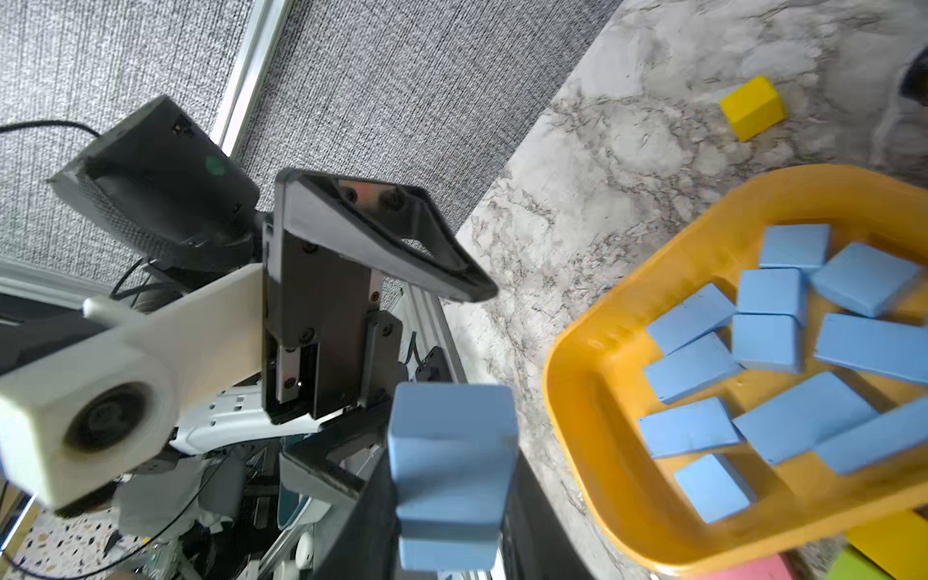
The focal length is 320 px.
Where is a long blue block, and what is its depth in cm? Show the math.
Pixel: (451, 453)
Endpoints: (390, 477), (514, 477)
Size in pixels = 514 - 390 = 124 px
Real size ≈ 3.0 cm
Distance from the camera = focal length * real size / size in pixels = 320 * 3.0 / 124 = 7.7 cm
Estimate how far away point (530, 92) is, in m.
0.604
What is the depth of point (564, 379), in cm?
31.1
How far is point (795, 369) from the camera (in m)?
0.213
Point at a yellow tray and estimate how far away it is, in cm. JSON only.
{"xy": [568, 382], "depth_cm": 31.3}
